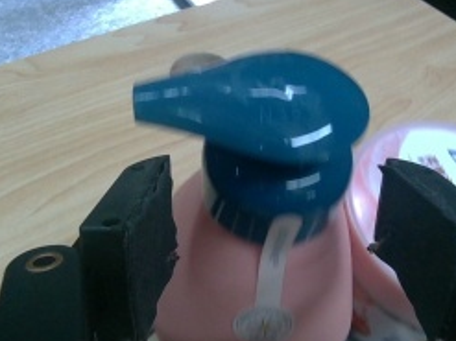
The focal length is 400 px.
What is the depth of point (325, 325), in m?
0.123
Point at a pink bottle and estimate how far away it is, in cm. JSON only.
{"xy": [255, 317], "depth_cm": 11.4}
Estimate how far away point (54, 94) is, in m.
0.289
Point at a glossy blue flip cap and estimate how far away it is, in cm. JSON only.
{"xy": [274, 105], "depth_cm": 8.1}
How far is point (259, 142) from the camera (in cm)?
8.0
